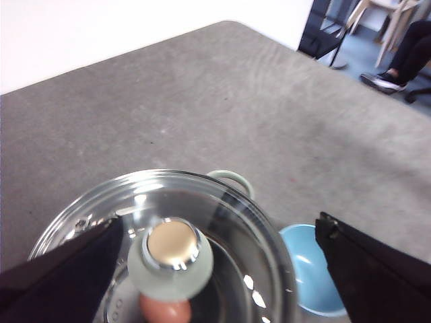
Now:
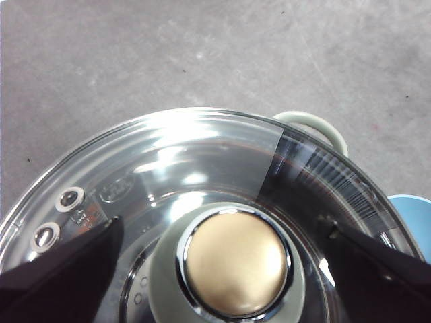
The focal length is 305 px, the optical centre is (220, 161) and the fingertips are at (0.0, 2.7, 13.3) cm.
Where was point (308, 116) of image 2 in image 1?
[229, 173]
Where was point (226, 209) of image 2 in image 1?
[169, 220]
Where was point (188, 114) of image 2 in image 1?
[152, 173]
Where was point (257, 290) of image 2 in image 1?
[181, 252]
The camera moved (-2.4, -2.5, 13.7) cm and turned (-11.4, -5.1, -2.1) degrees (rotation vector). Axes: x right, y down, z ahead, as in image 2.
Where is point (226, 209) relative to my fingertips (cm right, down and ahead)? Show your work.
In image 1: (169, 220)
Lens distortion: small
Corrected for the turn = (169, 220) rotated by (11.4, 5.1, 2.1) degrees = (196, 157)
Parallax in y = 157 - 209 = -52 px
Pixels from centre = 157 - 161 = -4 px
Depth = (focal length * move down - pixels from centre * move ahead) / parallax = (305 * (-2.5) - (-4) * 13.7) / (-52) = (-762.5 - (-54.8)) / (-52) = -707.7 / (-52) = 13.6 cm
Right of the camera = (x - centre x) * depth / focal length = (226 - 220) * 13.6 / 305 = 0.3 cm
Down from the camera = (y - centre y) * depth / focal length = (209 - 161) * 13.6 / 305 = 2.1 cm
Offset = (right, down, depth) - fingertips = (0.3, 2.1, 13.6) - (0.0, 2.7, 13.3) = (0.3, -0.6, 0.3) cm
Between the fingers? maybe
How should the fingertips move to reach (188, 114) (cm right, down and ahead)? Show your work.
In image 1: (152, 173)
Lens distortion: small
Corrected for the turn = (152, 173) rotated by (11.4, 5.1, 2.1) degrees = (180, 110)
Parallax in x = 180 - 188 = -8 px, too small to triangulate
Estimated depth ~ 22.2 cm
Right of the camera = (x - centre x) * depth / focal length = (188 - 220) * 22.2 / 305 = -2.3 cm
Down from the camera = (y - centre y) * depth / focal length = (114 - 161) * 22.2 / 305 = -3.4 cm
Offset = (right, down, depth) - fingertips = (-2.3, -3.4, 22.2) - (0.0, 2.7, 13.3) = (-2.3, -6.1, 8.9) cm
Between the fingers? no
